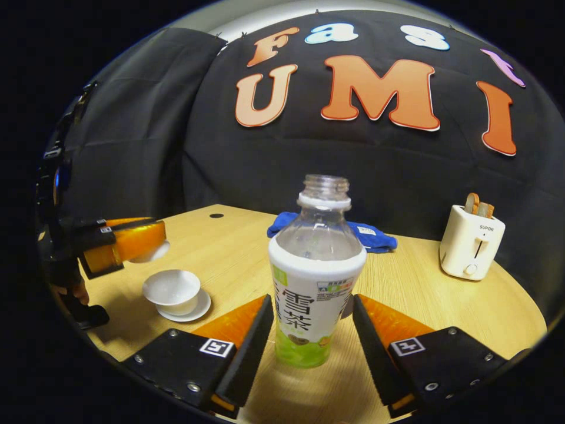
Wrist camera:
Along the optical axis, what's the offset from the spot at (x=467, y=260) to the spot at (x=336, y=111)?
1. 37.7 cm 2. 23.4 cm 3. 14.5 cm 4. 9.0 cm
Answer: 2
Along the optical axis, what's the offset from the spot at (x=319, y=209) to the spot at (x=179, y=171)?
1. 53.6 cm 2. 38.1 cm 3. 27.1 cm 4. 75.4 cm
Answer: 4
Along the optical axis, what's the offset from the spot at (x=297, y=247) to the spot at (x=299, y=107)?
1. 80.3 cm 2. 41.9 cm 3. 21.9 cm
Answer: 2
